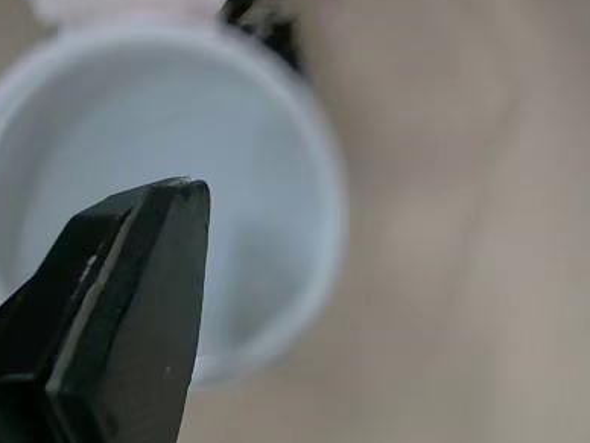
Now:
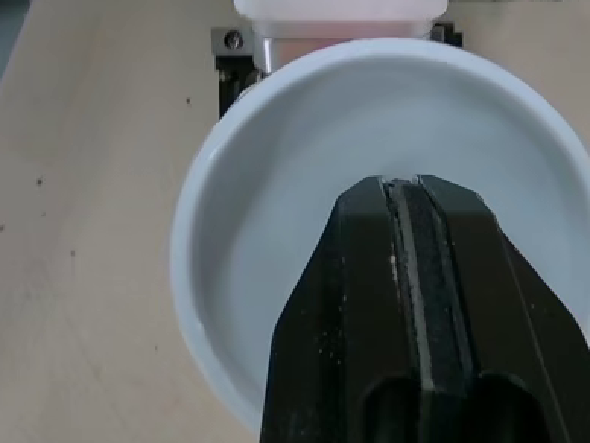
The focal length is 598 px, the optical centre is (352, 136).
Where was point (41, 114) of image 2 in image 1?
out of view
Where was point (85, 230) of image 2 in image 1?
out of view
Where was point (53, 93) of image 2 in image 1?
out of view
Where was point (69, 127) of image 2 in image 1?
out of view
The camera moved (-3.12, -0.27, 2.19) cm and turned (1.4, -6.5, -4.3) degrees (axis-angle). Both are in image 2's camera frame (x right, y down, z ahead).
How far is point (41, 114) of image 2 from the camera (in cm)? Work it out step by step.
In image 1: out of view, so can't triangulate
Depth by eye ≈ 22.4 cm
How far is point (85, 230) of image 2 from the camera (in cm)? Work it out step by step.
In image 1: out of view, so can't triangulate
Depth by eye ≈ 22.2 cm
